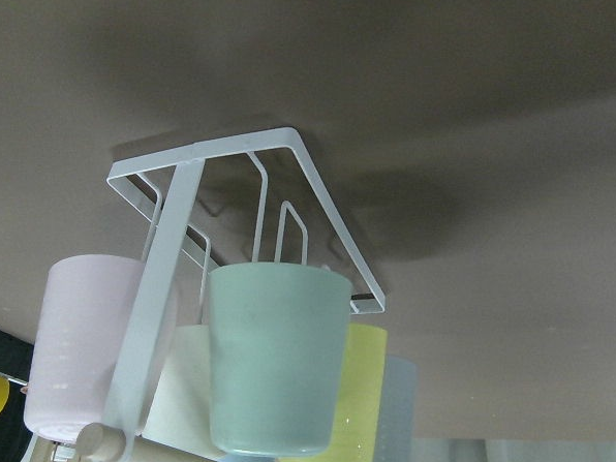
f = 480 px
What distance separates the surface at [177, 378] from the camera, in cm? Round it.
30
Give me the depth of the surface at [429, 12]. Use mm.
207
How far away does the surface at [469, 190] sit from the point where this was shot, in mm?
303
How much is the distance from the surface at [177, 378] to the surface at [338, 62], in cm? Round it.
21
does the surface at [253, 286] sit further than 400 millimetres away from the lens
No.
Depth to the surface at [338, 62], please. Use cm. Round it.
23
